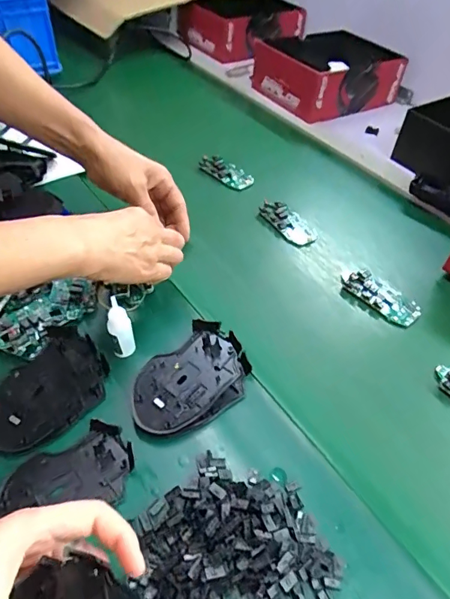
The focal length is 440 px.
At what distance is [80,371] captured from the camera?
1.347 ft

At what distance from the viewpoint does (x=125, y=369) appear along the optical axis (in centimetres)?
43.0

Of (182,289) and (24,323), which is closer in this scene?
(24,323)

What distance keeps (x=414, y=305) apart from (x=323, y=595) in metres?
0.330

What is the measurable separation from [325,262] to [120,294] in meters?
0.262

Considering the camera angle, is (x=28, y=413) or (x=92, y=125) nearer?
(x=28, y=413)

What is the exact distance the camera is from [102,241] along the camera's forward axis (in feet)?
1.283

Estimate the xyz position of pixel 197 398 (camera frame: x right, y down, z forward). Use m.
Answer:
(-0.025, 0.089, 0.398)

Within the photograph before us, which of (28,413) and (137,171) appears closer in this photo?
(28,413)

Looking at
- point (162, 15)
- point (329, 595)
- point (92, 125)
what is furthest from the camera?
point (162, 15)

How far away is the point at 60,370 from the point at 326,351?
29.5 cm

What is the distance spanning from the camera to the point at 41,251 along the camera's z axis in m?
0.342

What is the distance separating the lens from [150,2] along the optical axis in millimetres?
932

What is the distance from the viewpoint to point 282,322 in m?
0.550

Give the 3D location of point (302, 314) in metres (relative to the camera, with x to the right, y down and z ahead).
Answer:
(0.096, 0.019, 0.546)

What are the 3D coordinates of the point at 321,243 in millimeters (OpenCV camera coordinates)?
(129, -75, 593)

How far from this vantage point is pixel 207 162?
69.3 cm

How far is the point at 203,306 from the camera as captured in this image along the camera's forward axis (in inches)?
21.46

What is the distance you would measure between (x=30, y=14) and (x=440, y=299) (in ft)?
2.811

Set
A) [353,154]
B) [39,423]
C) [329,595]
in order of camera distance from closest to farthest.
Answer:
[329,595] → [39,423] → [353,154]

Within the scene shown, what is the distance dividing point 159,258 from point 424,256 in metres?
0.375

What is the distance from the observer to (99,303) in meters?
0.497

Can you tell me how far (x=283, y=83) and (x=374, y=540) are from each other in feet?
2.624
